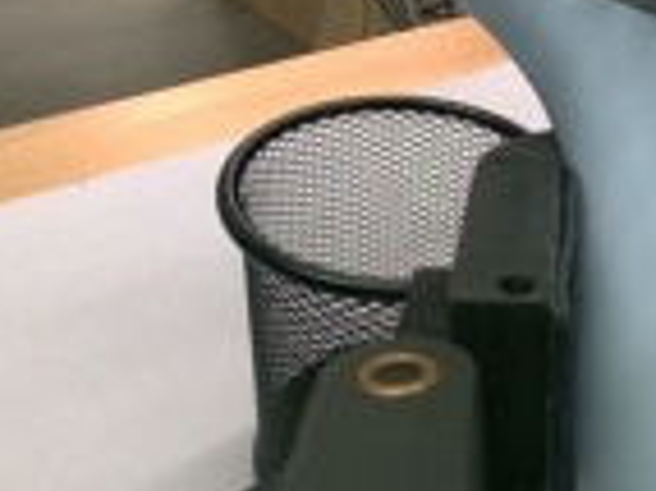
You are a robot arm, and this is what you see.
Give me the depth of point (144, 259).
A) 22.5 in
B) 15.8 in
B) 15.8 in
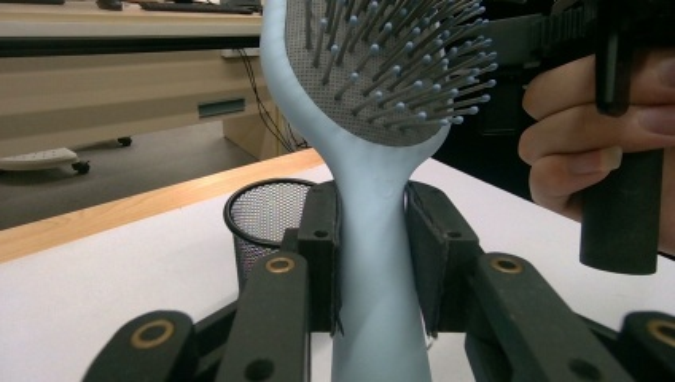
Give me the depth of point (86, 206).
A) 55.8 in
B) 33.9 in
A) 55.8 in
